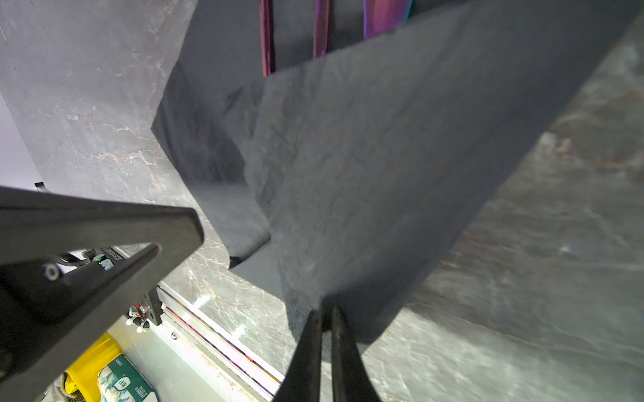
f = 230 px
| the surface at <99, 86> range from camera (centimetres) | 18.0 |
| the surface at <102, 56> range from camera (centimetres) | 16.2 |
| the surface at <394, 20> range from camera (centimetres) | 6.6 |
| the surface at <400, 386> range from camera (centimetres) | 11.9 |
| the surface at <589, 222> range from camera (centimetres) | 6.2 |
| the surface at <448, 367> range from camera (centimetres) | 10.0 |
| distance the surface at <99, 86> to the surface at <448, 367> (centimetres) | 29.1 |
